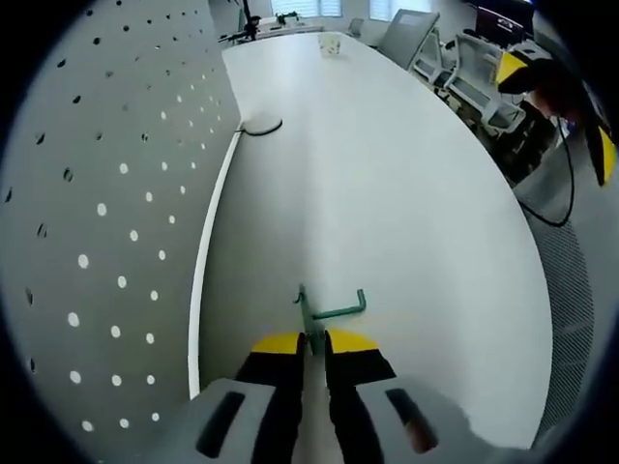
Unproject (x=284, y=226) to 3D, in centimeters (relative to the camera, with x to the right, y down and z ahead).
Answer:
(-2.2, -0.8, 16.1)

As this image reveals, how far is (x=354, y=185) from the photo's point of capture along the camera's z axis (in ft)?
0.577

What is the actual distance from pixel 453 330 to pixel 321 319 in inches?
3.87

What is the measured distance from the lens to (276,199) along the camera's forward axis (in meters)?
0.174

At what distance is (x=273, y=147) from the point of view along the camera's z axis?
211 mm

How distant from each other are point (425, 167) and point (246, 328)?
0.220m

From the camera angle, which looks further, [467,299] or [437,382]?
[467,299]

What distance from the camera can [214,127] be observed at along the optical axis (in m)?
0.165

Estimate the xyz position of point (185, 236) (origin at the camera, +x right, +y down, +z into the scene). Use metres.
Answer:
(-0.092, 0.000, 0.127)

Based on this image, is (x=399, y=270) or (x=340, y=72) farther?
(x=340, y=72)

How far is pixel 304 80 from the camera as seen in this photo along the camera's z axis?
315 millimetres

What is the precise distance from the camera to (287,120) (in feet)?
0.780

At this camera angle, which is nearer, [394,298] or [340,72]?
[394,298]

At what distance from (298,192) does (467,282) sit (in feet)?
0.535

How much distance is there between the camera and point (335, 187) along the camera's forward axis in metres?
0.176

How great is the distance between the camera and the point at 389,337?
4.57 inches

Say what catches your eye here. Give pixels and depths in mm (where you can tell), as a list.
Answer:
- paper cup (332,43)
- dark cable (260,134)
- white pegboard (106,213)
- green hook (331,313): 127 mm
- white table (387,184): 175 mm

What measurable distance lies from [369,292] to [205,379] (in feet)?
0.449
